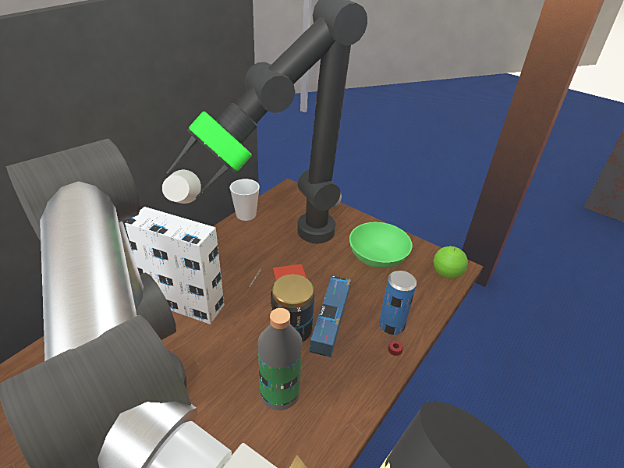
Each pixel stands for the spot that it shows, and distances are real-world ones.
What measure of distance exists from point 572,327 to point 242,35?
1949 mm

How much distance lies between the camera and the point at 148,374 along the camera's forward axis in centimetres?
36.4

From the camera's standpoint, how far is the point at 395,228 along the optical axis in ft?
3.666

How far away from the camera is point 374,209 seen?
280.9 cm

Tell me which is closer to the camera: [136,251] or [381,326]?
[136,251]

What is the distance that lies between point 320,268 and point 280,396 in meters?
0.365

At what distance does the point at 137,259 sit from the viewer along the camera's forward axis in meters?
0.882

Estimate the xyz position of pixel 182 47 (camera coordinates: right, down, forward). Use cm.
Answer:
(-28.7, -41.3, 102.4)

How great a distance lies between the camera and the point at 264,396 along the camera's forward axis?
30.57 inches

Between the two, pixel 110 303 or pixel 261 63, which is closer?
pixel 110 303

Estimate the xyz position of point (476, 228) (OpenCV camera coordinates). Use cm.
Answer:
(78.2, -2.8, 218.4)

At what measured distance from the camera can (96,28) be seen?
0.851 metres

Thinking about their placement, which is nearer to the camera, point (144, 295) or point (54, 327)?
point (54, 327)

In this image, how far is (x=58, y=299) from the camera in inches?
16.45

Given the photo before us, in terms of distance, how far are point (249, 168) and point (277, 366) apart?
32.04 inches

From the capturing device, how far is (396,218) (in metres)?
2.745

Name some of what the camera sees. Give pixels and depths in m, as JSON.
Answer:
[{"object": "can", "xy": [397, 302], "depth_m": 0.859}, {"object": "cup", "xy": [245, 201], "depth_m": 1.143}, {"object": "gear", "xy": [393, 347], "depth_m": 0.883}]
